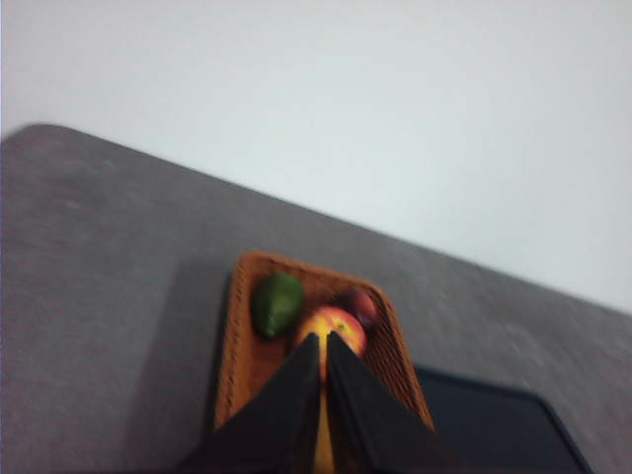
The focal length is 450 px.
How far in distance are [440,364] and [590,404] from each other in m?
0.259

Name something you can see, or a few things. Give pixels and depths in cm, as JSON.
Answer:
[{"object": "green fruit", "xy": [276, 304], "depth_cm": 45.9}]

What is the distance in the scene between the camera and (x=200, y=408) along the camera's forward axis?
1.285 feet

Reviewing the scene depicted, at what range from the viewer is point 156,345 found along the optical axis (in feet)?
1.404

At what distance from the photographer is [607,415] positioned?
0.654 m

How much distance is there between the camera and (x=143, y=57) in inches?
25.87

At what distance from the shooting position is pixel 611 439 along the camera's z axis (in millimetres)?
607

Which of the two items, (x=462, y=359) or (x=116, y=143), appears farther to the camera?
(x=116, y=143)

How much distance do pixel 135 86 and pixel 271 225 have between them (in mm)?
290

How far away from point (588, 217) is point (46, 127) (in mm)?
973

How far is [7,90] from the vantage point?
66.0cm

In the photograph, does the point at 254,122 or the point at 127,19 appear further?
the point at 254,122

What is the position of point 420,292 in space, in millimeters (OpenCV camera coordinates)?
(157, 89, 726)

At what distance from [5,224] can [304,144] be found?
435mm

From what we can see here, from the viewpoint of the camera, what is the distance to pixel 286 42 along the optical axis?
2.181 ft

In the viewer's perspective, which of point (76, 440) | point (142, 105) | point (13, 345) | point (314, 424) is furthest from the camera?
point (142, 105)

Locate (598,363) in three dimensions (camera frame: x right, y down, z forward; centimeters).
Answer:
(47.6, 21.9, 77.9)

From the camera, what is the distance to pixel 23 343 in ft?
1.227
